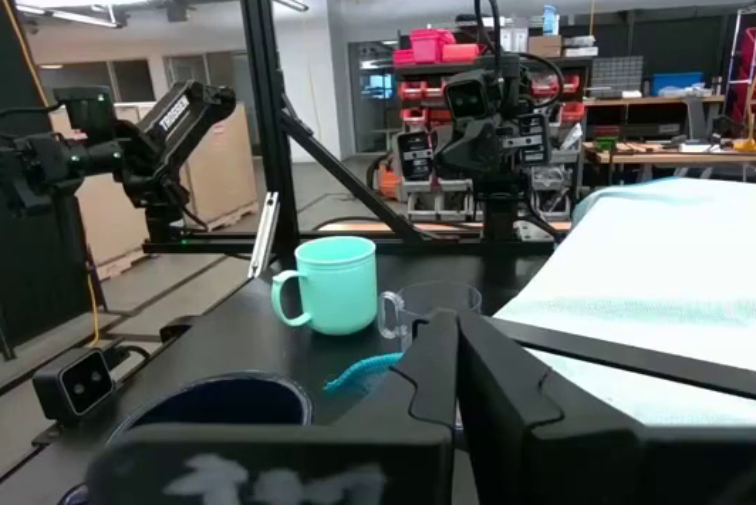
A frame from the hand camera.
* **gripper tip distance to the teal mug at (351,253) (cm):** 40.7
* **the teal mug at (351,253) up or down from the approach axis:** down
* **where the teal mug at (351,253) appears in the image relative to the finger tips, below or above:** above
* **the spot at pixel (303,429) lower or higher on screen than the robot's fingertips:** lower
